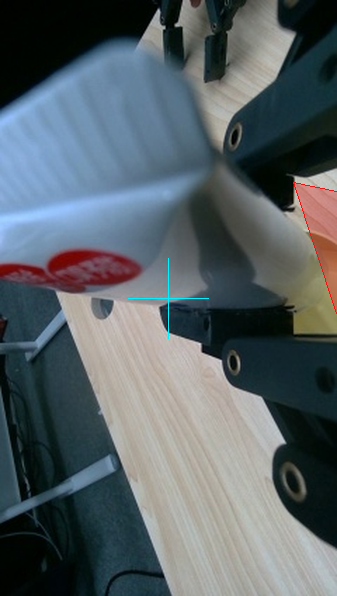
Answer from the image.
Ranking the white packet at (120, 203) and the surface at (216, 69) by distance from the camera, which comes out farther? the surface at (216, 69)
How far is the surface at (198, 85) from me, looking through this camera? 0.352 m
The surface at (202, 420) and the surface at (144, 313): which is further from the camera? the surface at (144, 313)
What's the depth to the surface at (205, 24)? 0.351 m
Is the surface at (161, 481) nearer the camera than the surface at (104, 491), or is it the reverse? the surface at (161, 481)
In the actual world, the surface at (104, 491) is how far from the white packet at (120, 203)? 1.493 m
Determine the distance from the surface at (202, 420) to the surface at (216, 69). 0.366 m
